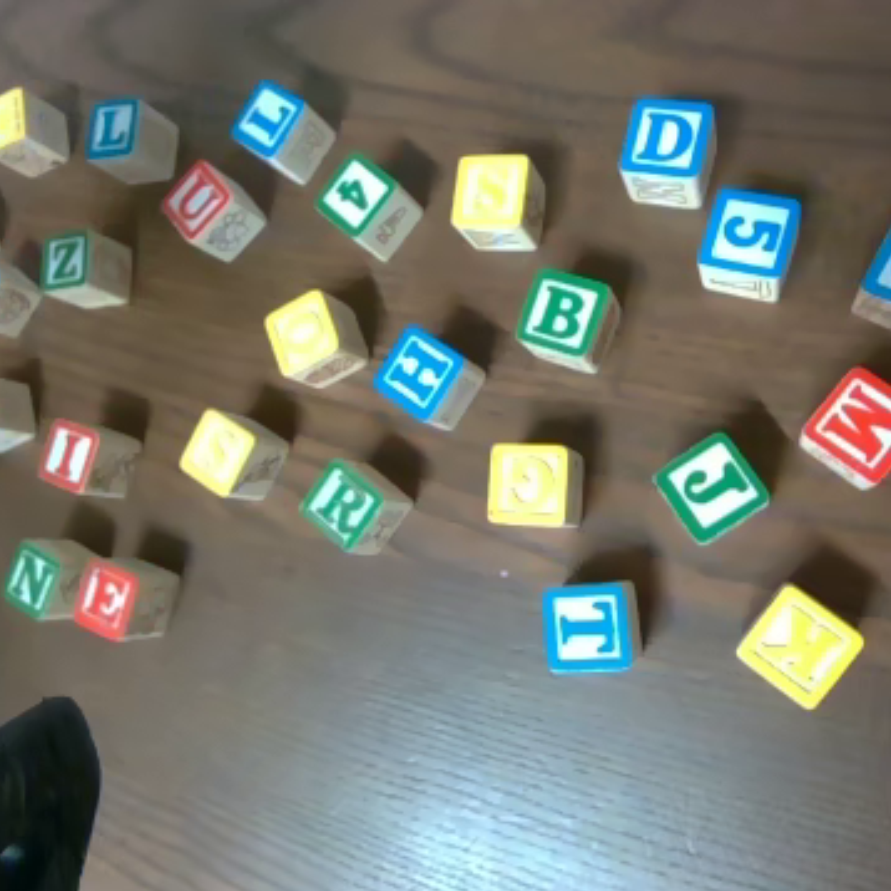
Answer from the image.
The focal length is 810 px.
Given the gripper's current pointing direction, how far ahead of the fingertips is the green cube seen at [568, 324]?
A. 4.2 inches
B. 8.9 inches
B. 8.9 inches
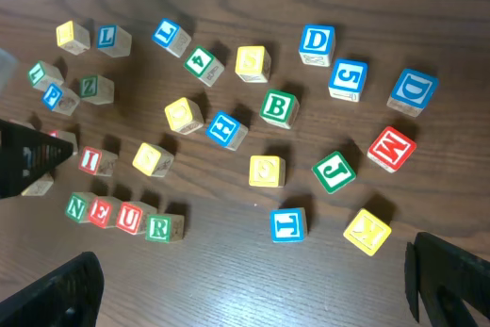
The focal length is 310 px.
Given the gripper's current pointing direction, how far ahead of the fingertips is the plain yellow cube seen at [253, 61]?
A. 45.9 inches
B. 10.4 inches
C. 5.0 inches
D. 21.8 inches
B. 10.4 inches
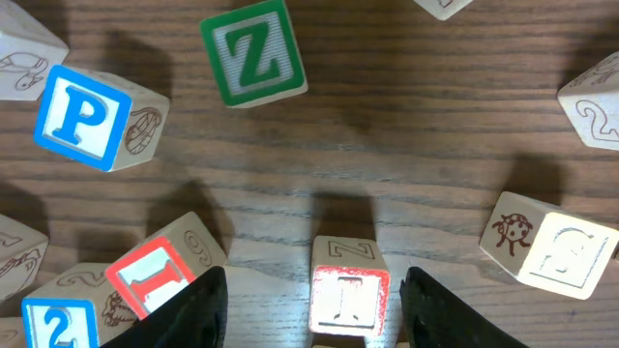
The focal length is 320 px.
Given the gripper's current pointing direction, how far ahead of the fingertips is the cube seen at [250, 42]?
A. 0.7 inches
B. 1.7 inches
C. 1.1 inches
B. 1.7 inches
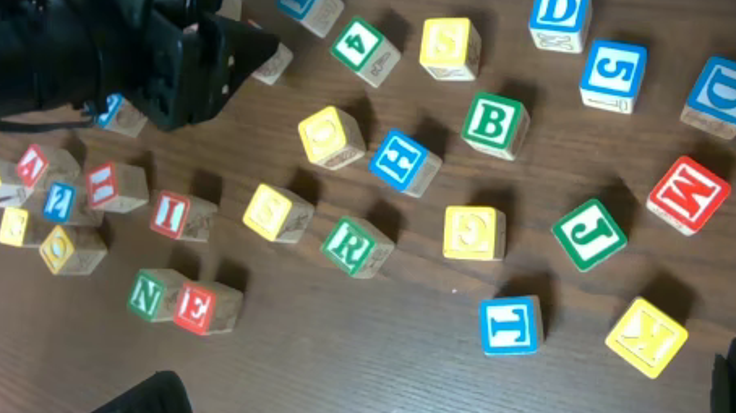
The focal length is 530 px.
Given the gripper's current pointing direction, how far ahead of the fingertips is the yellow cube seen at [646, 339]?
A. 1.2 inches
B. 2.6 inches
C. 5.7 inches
C. 5.7 inches
